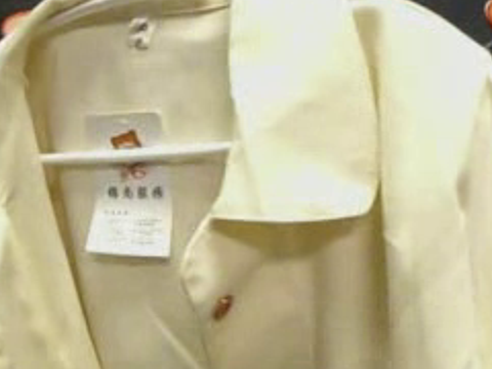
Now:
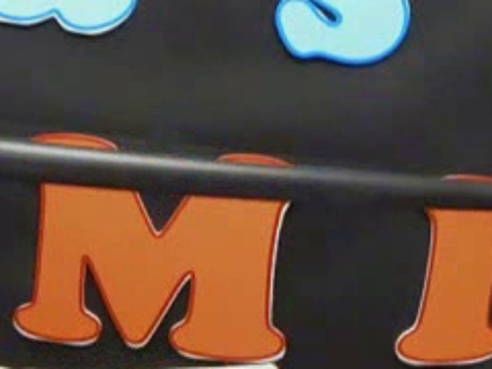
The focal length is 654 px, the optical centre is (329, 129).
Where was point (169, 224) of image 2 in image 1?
hidden
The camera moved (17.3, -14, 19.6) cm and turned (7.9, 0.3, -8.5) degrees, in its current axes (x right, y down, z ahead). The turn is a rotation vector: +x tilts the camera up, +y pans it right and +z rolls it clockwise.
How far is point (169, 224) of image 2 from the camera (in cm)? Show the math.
In image 1: hidden, so can't triangulate
Estimated depth ≈ 89.7 cm
